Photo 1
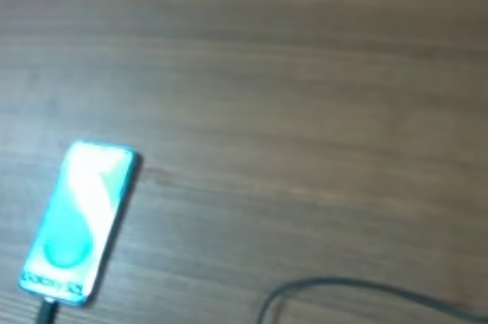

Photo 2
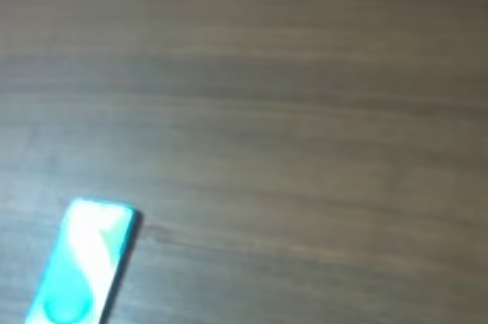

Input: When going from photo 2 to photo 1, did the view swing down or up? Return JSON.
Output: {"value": "down"}
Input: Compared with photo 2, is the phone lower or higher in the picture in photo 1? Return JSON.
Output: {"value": "higher"}
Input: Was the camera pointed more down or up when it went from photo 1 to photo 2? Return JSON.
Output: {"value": "up"}
